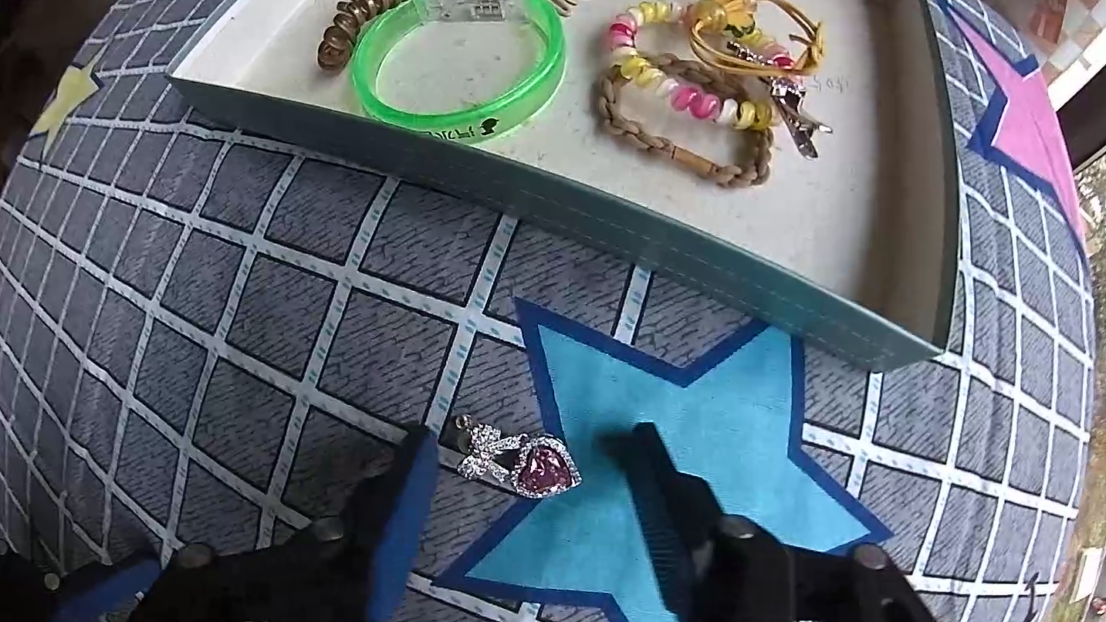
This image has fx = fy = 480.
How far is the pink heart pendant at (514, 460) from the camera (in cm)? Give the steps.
Real span ≈ 3.4 cm
Edge pixels: (457, 447), (581, 477)
Span in pixels = √((581 - 457)² + (477 - 447)²) = 128 px
Distance from the camera = focal length × real span / span in pixels = 480 × 3.4 / 128 = 12.8 cm
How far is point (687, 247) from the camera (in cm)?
11.0
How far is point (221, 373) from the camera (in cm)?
13.9
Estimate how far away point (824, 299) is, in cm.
9.7
